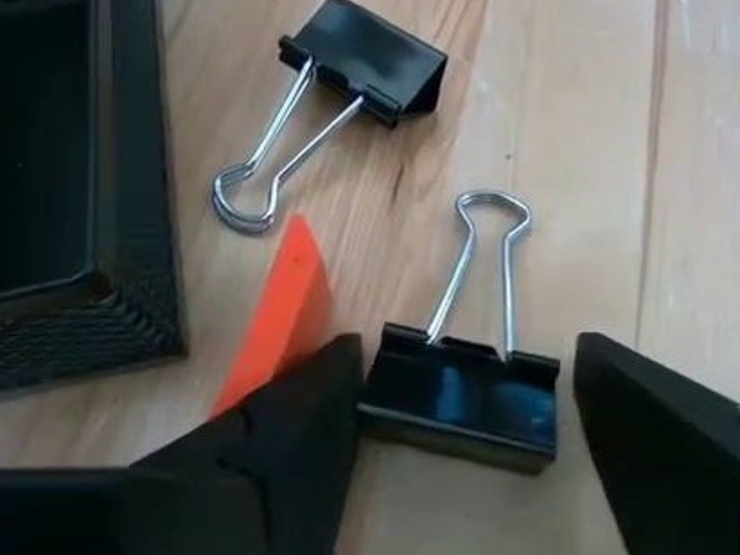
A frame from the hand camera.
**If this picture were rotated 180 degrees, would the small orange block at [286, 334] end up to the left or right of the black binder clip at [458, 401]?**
Right.

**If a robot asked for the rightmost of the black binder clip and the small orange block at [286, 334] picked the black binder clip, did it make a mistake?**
No.

